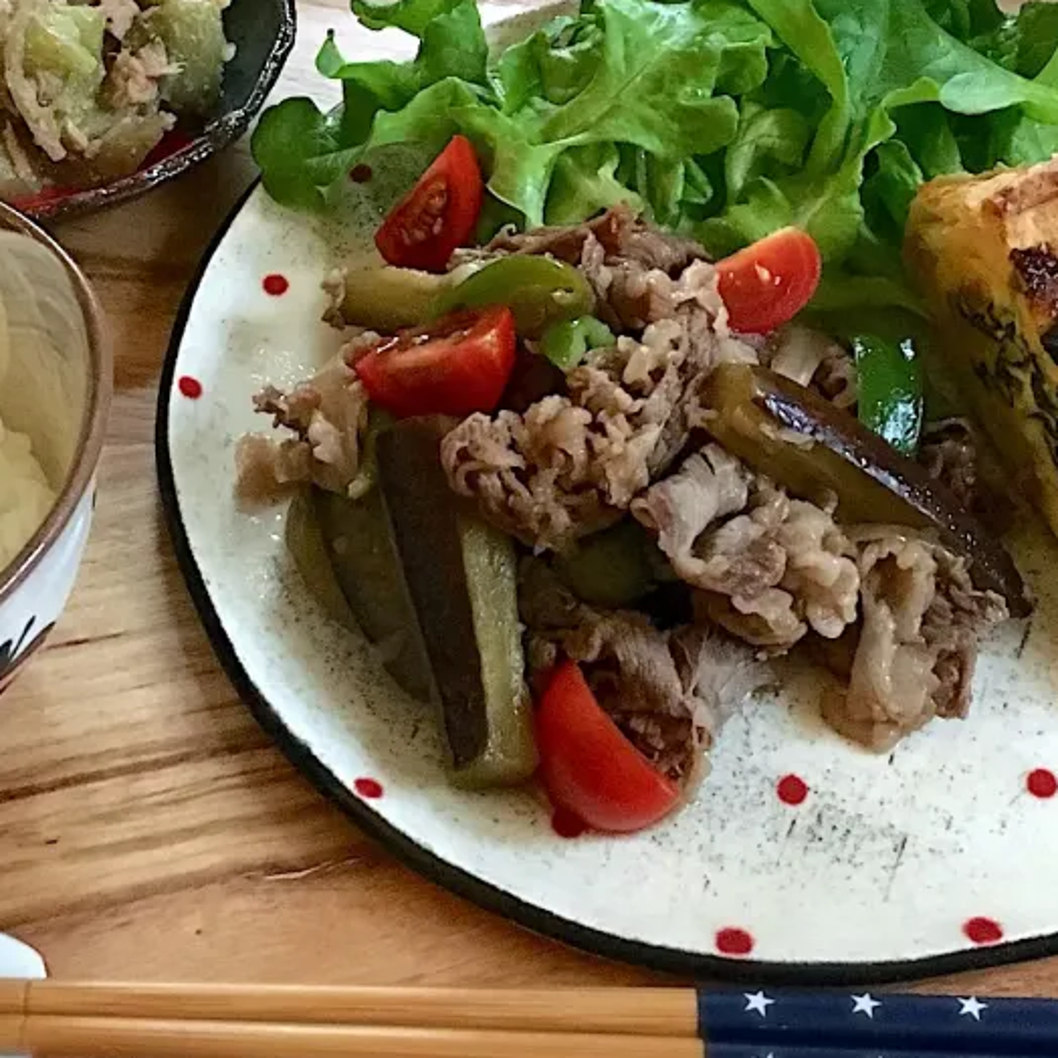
- Distance of the stir-fried beef seen at (691,507) from the lens?
- 431 mm.
- between the spot at pixel (814,711) and the leafy green garnish seen at (737,83) which is further from camera
- The leafy green garnish seen at (737,83).
- Less than 900 mm from the camera: is that where the chopsticks is? Write 1 for yes and 0 for no.
- 1
- Given the spot at pixel (1006,853) and the spot at pixel (221,85), return the one farther from the camera.
- The spot at pixel (221,85).
